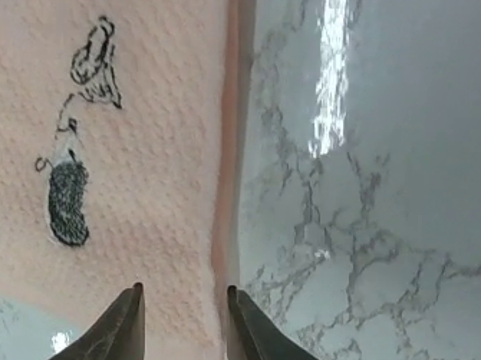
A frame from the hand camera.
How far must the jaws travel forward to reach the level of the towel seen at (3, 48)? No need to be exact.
10 centimeters forward.
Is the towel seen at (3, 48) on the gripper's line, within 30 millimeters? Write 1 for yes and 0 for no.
0
